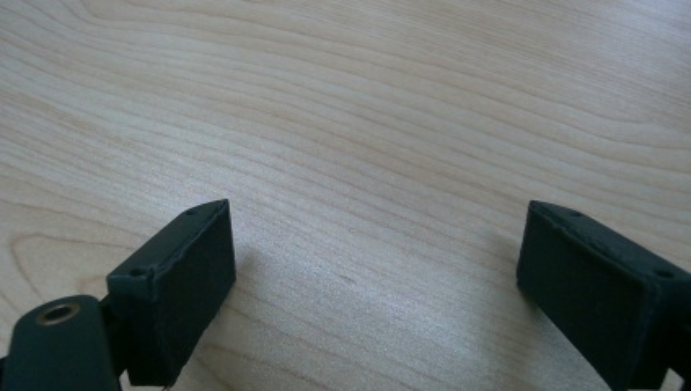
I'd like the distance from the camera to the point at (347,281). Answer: approx. 103 millimetres
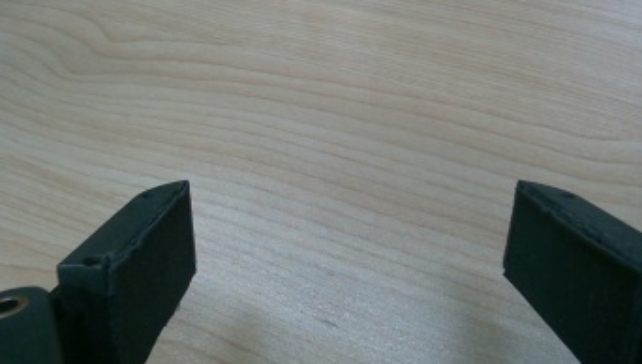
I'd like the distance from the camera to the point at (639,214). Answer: approx. 131 millimetres
